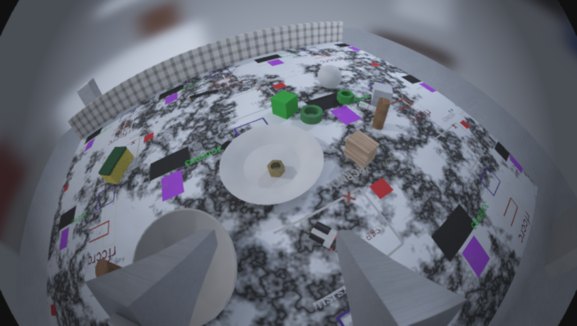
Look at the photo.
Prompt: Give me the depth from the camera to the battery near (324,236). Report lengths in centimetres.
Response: 23.2 cm

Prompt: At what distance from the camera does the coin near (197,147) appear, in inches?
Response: 15.3 in

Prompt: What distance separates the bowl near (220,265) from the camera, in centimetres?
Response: 22.9 cm

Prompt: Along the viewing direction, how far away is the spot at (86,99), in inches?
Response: 27.5 in

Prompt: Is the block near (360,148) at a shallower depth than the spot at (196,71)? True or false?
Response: true

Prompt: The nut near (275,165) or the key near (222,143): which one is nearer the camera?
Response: the nut

